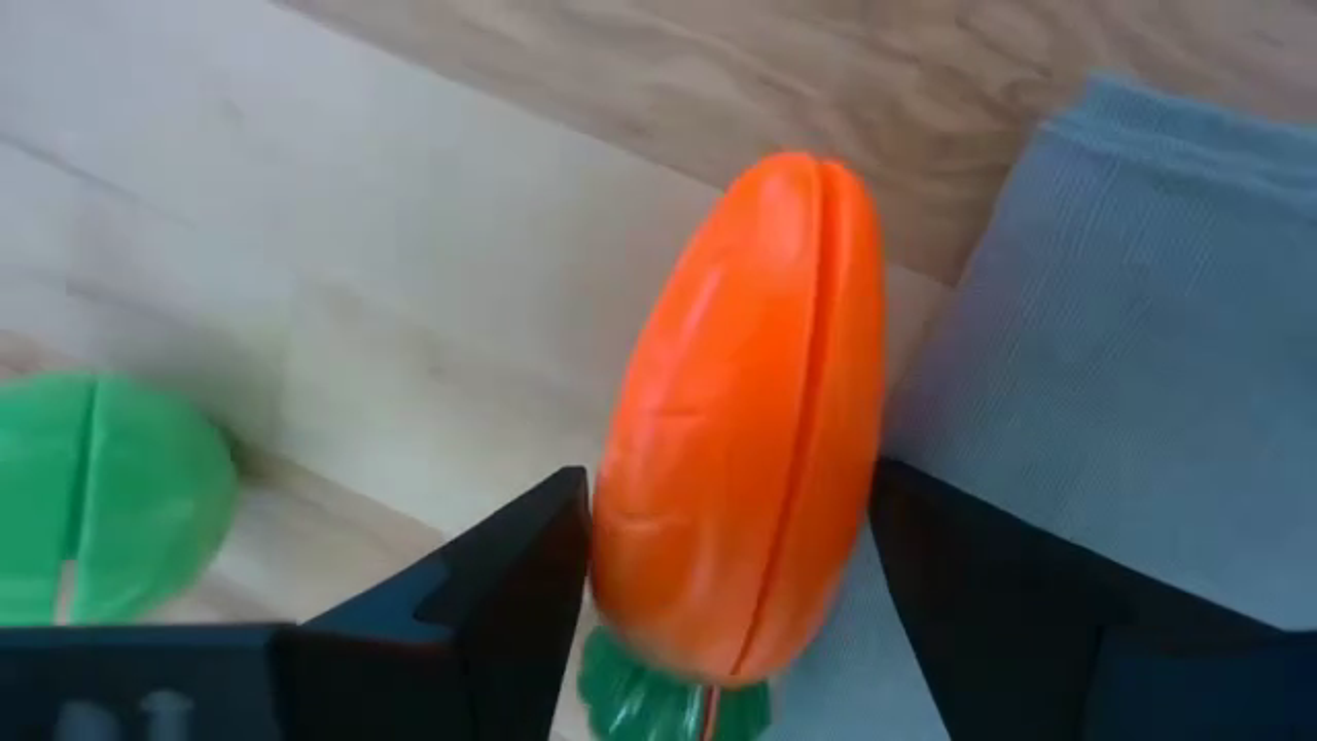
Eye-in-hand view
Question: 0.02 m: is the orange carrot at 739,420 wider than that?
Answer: Yep.

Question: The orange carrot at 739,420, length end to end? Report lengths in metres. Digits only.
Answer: 0.069

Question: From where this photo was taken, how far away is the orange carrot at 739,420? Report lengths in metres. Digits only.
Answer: 0.080

